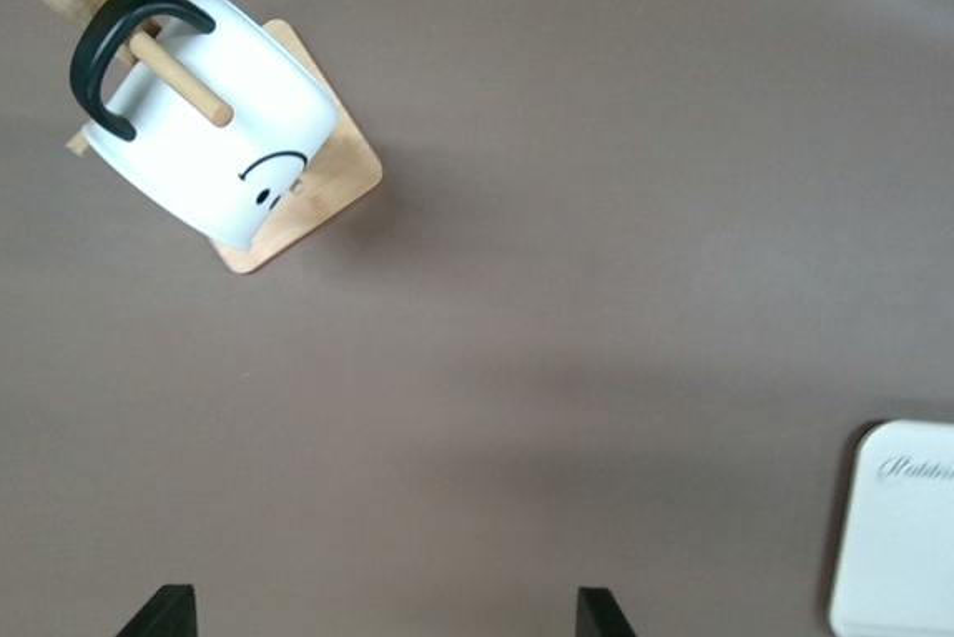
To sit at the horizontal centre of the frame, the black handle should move right.
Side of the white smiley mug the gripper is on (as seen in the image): right
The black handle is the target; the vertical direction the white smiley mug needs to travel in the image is up.
